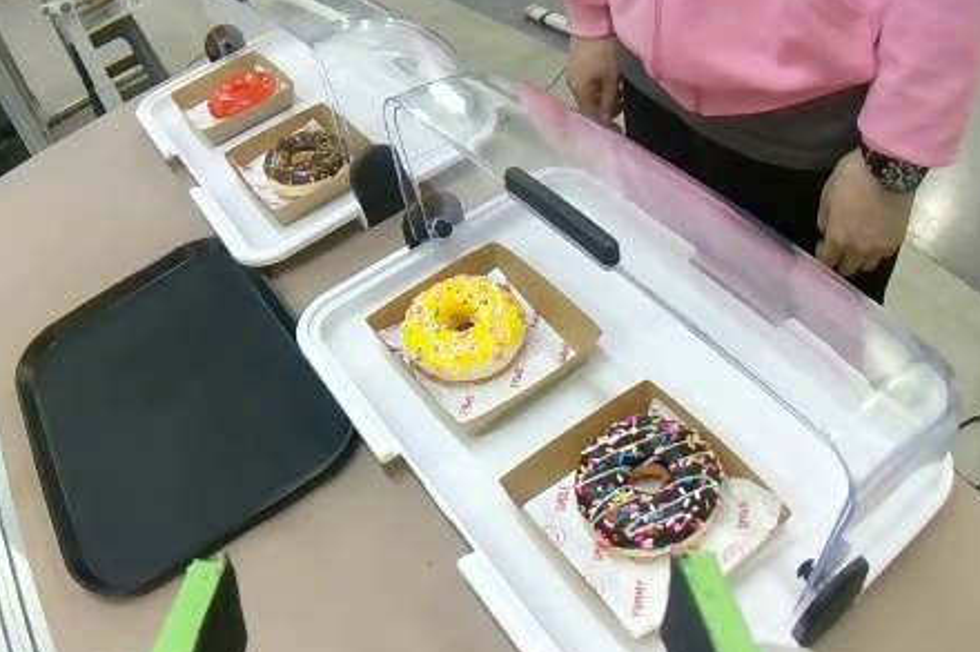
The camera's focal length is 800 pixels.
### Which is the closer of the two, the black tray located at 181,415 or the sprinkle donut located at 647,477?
sprinkle donut

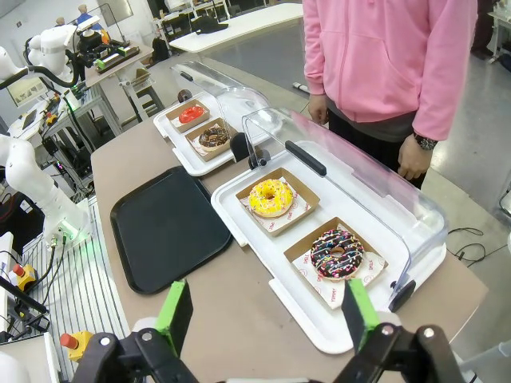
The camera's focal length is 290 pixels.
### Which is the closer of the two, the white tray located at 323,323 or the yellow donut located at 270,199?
white tray

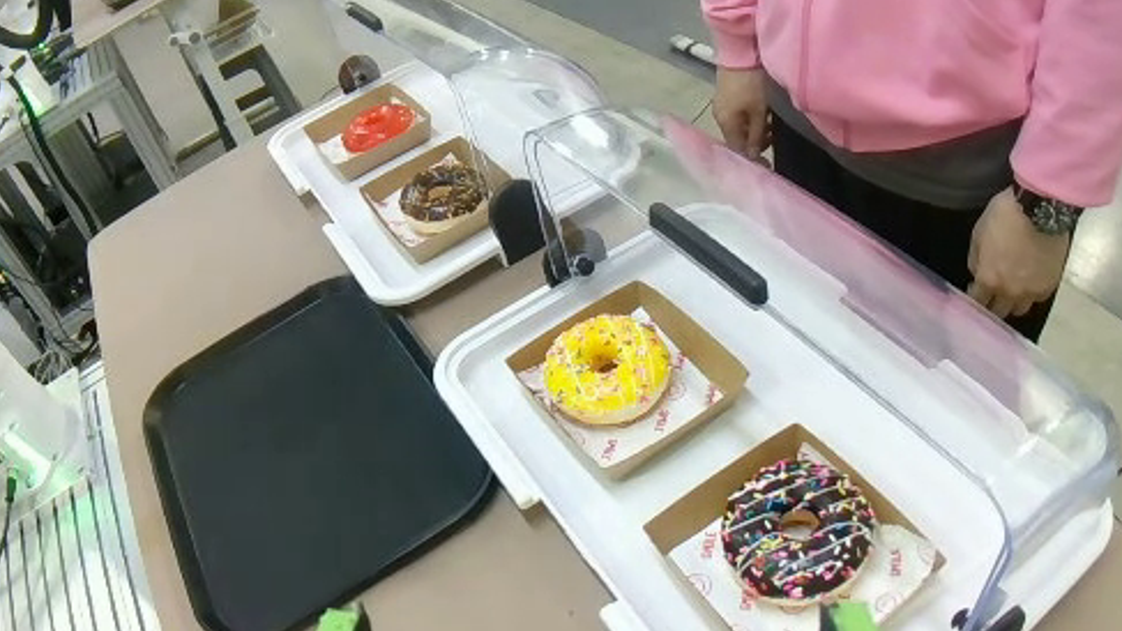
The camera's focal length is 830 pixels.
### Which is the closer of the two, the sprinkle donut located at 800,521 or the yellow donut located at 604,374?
sprinkle donut

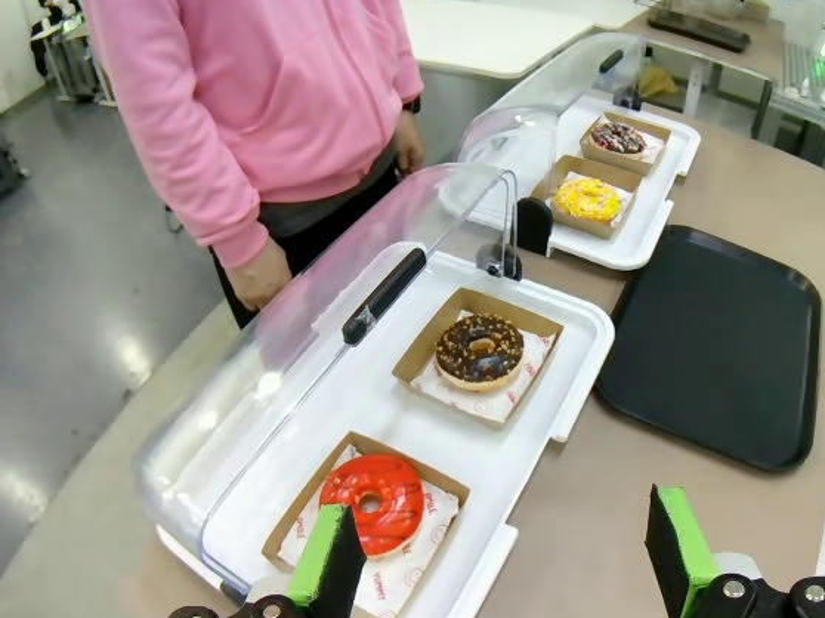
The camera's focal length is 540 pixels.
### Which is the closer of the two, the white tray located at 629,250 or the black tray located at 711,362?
black tray

